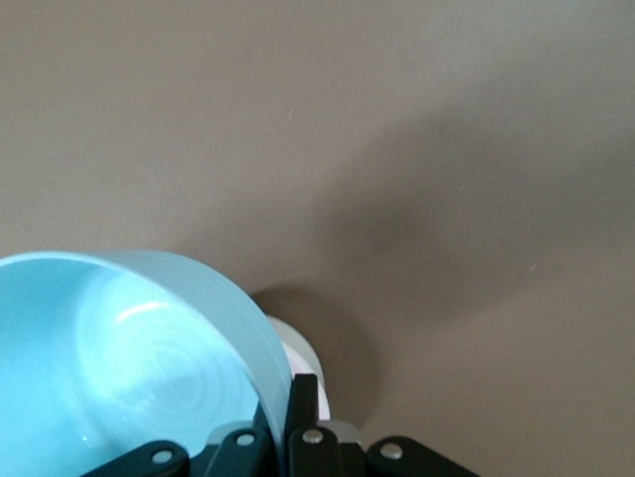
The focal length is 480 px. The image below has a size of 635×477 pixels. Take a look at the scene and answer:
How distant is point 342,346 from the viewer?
31.9 centimetres

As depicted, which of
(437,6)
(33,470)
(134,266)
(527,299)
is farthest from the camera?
(527,299)

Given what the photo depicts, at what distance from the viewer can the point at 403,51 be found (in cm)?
27.1

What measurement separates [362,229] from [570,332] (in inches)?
5.63

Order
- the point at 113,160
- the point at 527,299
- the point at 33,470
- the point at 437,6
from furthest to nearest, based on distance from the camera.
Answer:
the point at 113,160 > the point at 527,299 > the point at 437,6 > the point at 33,470

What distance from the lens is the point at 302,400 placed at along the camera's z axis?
14.2 centimetres

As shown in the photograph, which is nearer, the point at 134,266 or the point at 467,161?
the point at 134,266

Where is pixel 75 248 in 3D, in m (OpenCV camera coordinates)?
(-0.170, 0.007, 0.334)

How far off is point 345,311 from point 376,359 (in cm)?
3.9

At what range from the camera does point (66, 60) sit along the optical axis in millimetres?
304

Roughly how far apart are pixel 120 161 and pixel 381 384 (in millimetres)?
228

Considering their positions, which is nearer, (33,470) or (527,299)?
(33,470)

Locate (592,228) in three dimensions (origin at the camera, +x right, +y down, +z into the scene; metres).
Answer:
(0.161, -0.006, 0.275)

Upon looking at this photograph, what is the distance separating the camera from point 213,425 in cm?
17.6

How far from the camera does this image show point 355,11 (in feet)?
0.886

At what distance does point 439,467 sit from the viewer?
10.4 centimetres

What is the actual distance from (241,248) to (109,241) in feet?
0.308

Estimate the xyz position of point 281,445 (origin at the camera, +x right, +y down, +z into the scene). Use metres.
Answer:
(-0.009, 0.055, 0.128)

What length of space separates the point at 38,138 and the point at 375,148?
0.738 feet

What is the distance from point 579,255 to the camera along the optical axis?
0.280m

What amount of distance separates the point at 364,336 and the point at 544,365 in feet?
0.377

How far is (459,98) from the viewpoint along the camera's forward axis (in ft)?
0.891

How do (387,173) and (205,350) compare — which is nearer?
(205,350)
